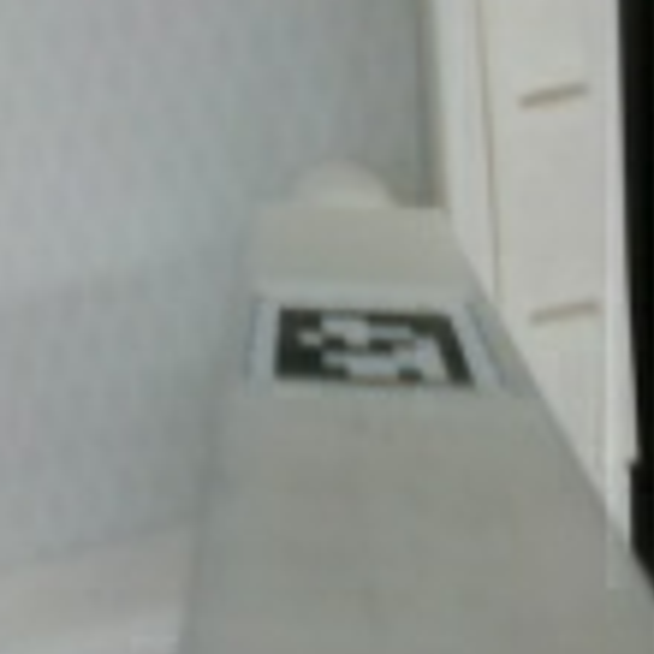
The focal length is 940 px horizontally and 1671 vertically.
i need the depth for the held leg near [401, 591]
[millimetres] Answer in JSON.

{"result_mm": 66}

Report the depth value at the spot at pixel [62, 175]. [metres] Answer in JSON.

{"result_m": 0.176}

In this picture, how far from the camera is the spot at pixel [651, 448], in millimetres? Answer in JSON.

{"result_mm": 187}

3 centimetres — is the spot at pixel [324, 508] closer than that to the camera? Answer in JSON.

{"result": false}

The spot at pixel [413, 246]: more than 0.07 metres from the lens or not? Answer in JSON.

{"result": true}

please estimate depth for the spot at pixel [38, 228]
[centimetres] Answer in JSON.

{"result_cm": 17.7}

